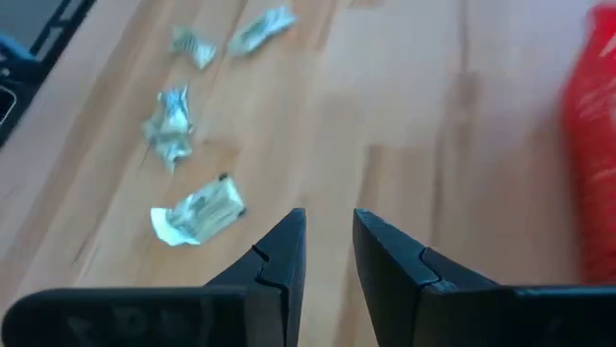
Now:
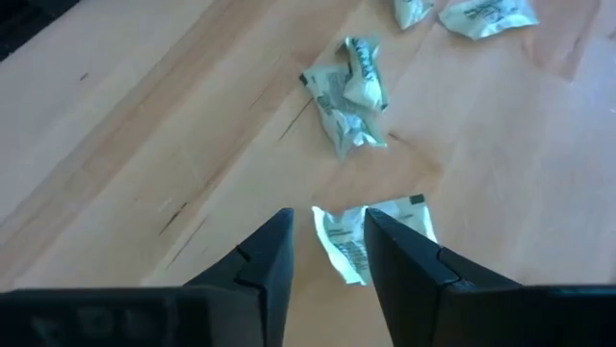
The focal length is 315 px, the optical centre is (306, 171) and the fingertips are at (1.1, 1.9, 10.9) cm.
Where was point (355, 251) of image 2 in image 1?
[188, 226]
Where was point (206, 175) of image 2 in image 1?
[98, 214]
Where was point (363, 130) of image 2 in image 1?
[177, 148]
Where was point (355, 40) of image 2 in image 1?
[164, 94]
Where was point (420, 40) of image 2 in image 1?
[217, 69]
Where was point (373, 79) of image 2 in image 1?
[177, 114]
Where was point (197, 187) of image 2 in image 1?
[93, 224]
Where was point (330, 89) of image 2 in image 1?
[156, 131]
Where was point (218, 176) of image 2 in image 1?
[105, 212]
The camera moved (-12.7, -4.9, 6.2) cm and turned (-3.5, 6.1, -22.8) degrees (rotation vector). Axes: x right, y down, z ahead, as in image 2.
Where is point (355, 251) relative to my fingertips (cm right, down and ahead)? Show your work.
In image 1: (188, 226)
Lens distortion: small
Without the rotation = (188, 226) rotated by (3.5, -6.1, 22.8) degrees = (140, 150)
Disparity in x = 140 − 355 = -215 px
Pixels from centre = 140 − 306 = -166 px
Depth = (focal length × move right − pixels from centre × move ahead) / disparity = (315 × (-12.7) − (-166) × 6.2) / (-215) = (-4000.5 − (-1029.2)) / (-215) = -2971.3 / (-215) = 13.8 cm
Right of the camera = (x − centre x) × depth / focal length = (355 − 306) × 13.8 / 315 = 2.1 cm
Down from the camera = (y − centre y) × depth / focal length = (251 − 171) × 13.8 / 315 = 3.5 cm
From the fingertips = (right, down, depth) − fingertips = (2.1, 3.5, 13.8) − (1.1, 1.9, 10.9) = (1.0, 1.6, 2.9) cm
Between the fingers? no
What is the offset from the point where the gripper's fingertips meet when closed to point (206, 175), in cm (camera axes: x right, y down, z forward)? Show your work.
In image 1: (98, 214)
Lens distortion: small
Without the rotation = (98, 214) rotated by (3.5, -6.1, 22.8) degrees = (50, 100)
Disparity in x = 50 − 206 = -156 px
Pixels from centre = 50 − 306 = -256 px
Depth = (focal length × move right − pixels from centre × move ahead) / disparity = (315 × (-12.7) − (-256) × 6.2) / (-156) = (-4000.5 − (-1587.2)) / (-156) = -2413.3 / (-156) = 15.5 cm
Right of the camera = (x − centre x) × depth / focal length = (206 − 306) × 15.5 / 315 = -4.9 cm
Down from the camera = (y − centre y) × depth / focal length = (175 − 171) × 15.5 / 315 = 0.2 cm
From the fingertips = (right, down, depth) − fingertips = (-4.9, 0.2, 15.5) − (1.1, 1.9, 10.9) = (-6.0, -1.7, 4.6) cm
Between the fingers? no
